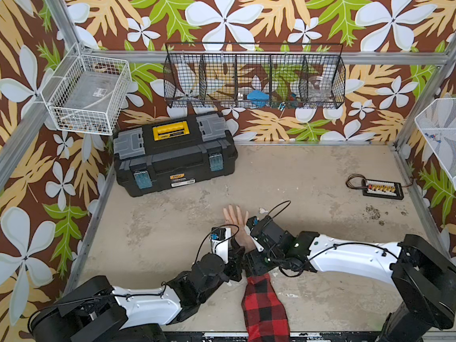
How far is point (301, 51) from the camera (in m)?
0.952
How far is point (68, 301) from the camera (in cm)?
46.0
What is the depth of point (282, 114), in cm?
116.6
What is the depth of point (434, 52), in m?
0.957
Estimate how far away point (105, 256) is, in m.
0.928
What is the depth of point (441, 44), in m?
0.939
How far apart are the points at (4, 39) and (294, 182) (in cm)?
92.6
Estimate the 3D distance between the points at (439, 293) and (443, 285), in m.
0.023
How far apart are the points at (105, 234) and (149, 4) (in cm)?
72.9
